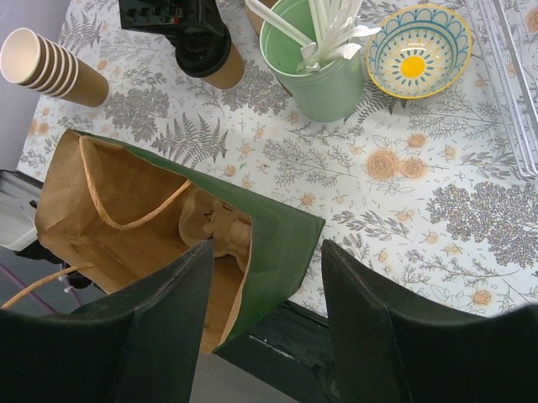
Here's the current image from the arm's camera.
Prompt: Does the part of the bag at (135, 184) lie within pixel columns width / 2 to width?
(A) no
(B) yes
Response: (A)

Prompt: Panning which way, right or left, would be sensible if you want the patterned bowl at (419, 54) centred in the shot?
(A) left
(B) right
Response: (B)

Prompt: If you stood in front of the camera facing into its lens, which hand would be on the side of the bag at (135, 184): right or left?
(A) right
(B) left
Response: (A)

